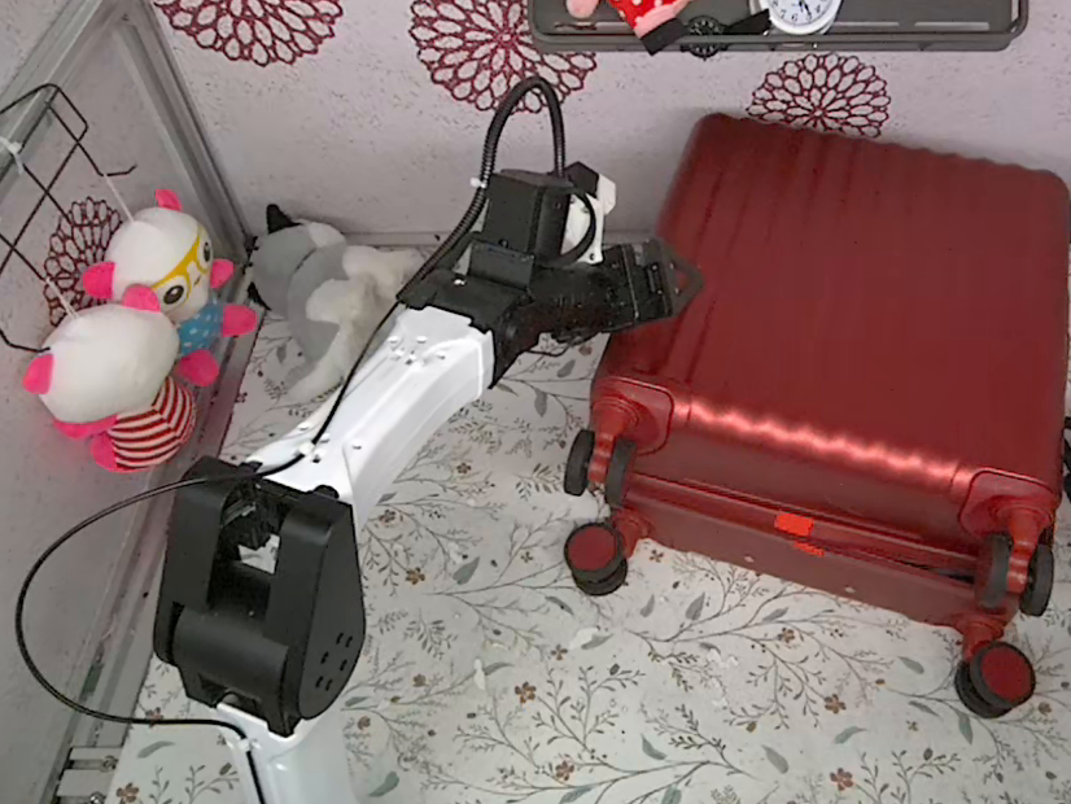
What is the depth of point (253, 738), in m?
0.54
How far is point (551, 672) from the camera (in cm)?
88.8
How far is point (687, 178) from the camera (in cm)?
96.3
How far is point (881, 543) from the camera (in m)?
0.82
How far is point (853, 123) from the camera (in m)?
1.17
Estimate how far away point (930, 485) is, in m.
0.77
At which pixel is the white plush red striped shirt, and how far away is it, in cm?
(103, 372), 86.7 cm
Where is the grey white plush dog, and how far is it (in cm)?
(305, 272), 107.6 cm
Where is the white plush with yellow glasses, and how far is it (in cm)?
(158, 260), 95.2 cm
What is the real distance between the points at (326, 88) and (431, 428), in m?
0.66
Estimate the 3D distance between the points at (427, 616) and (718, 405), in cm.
36.9
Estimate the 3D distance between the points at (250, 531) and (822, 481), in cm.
43.7
